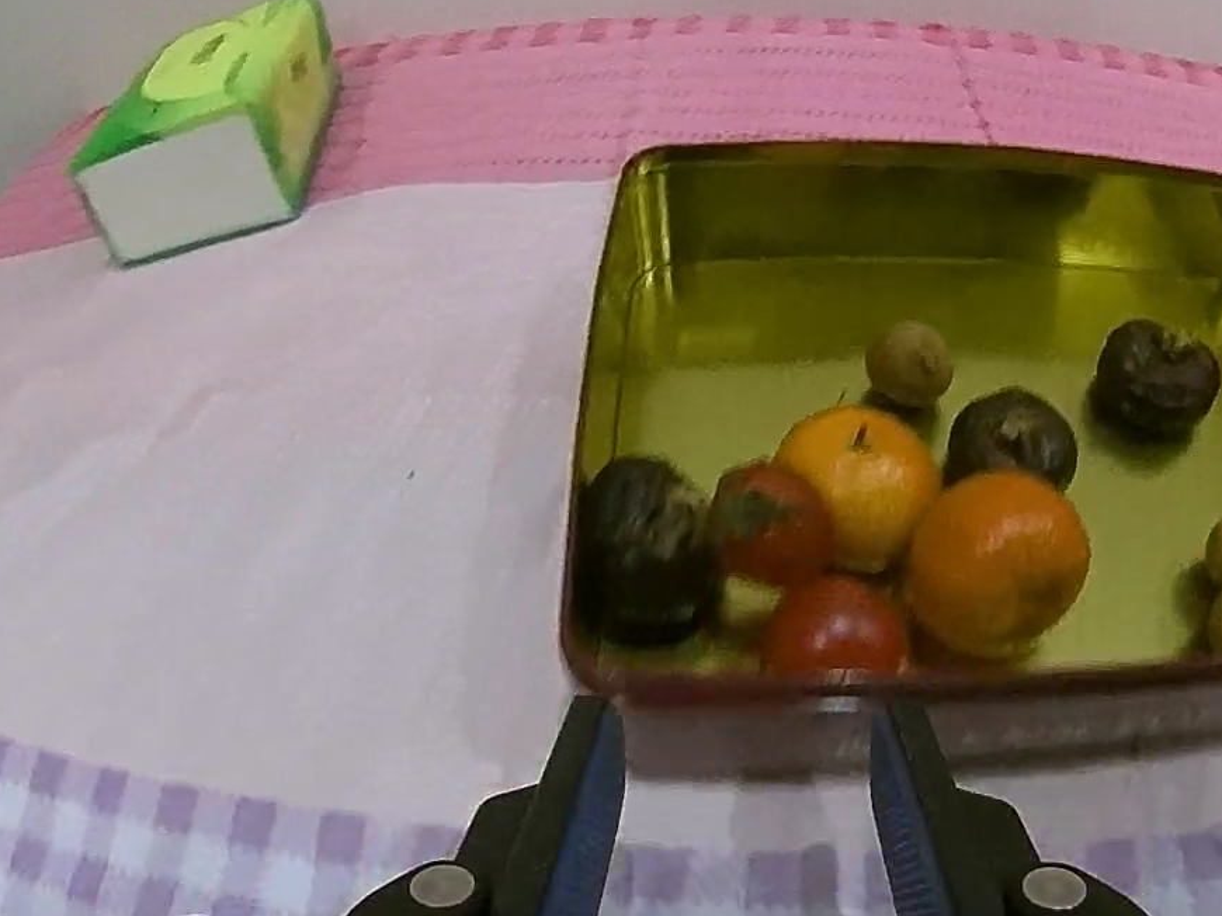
Does a 2 inches opening suffice to grasp the red fruit at (773, 519) across its width? (yes/no) Yes
